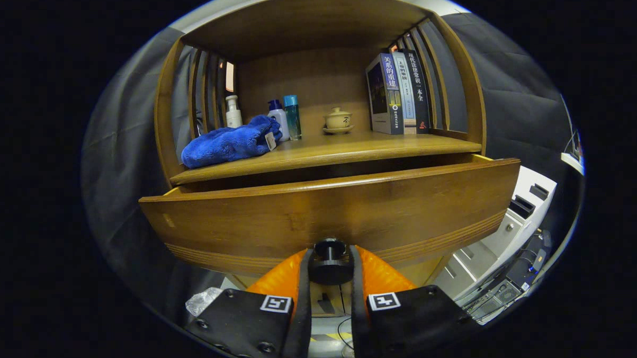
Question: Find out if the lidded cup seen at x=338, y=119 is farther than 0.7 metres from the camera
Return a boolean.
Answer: False

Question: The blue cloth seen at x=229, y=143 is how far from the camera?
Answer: 0.260 metres

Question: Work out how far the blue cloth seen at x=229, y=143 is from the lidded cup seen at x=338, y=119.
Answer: 0.319 metres

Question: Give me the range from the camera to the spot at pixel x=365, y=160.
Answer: 0.222 metres

